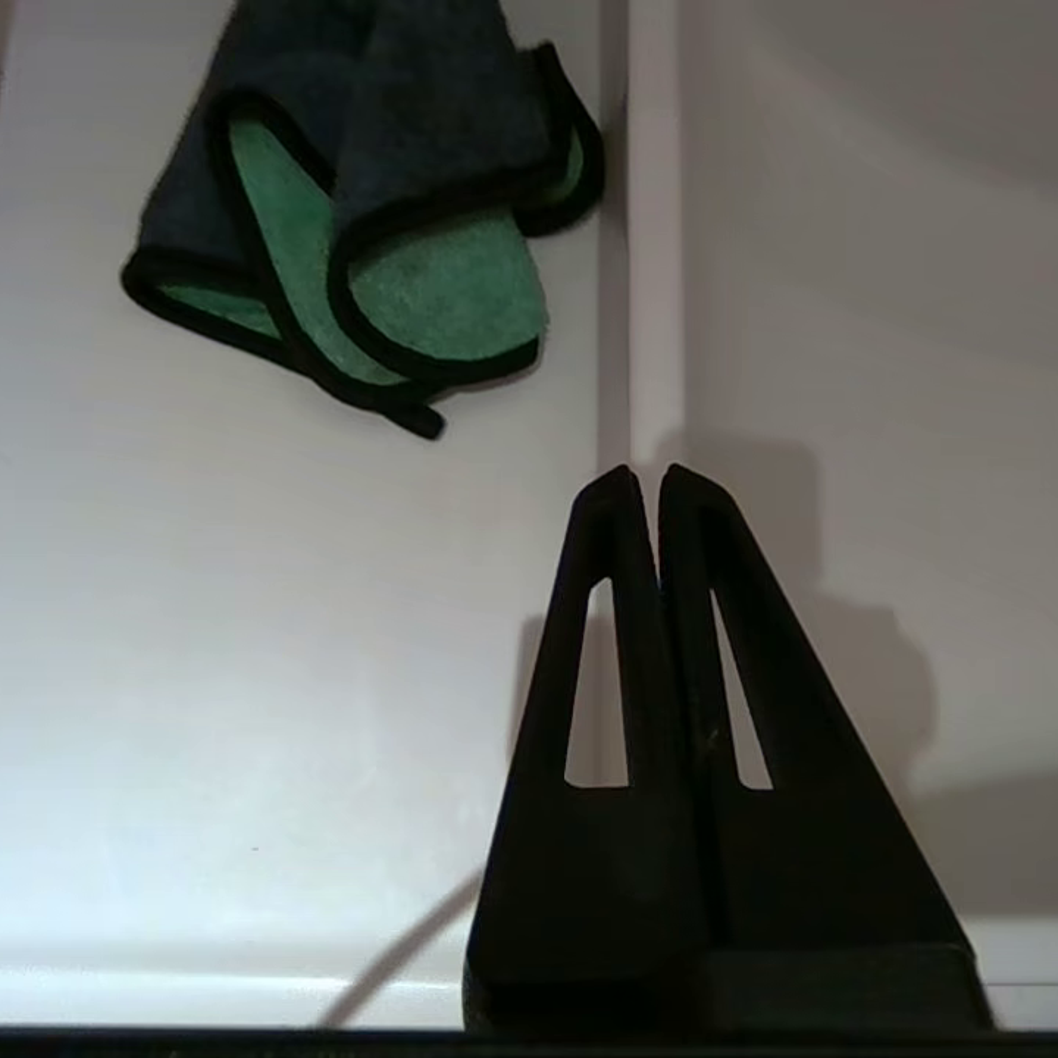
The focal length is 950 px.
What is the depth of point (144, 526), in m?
0.31
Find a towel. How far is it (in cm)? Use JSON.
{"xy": [391, 144], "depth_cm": 29.0}
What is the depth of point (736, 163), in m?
0.36
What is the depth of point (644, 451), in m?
0.26
